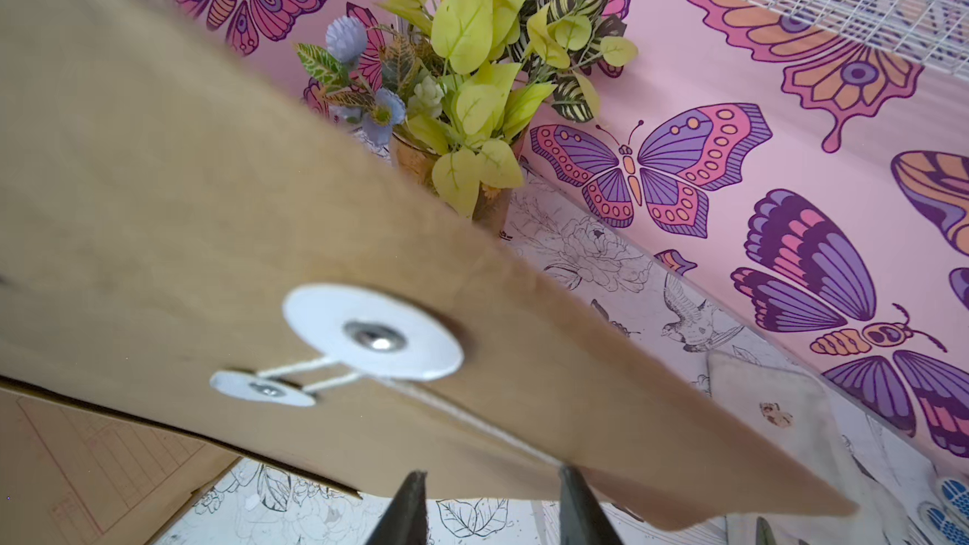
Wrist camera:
How deep is the plant near (499, 27) relative to the fingertips, in the gripper's pointing direction?

approximately 35.5 cm

I'm aiming for the brown paper near (168, 197): left or right from here?

left

Which side of the fingers is the plant near (499, 27) on, and how far over?

right by 0.3 cm

Find the gripper displacement, left-right and up-down in the camera view, that aligns it with the white disc near (367, 329).

left by 2.2 cm, then up by 5.3 cm

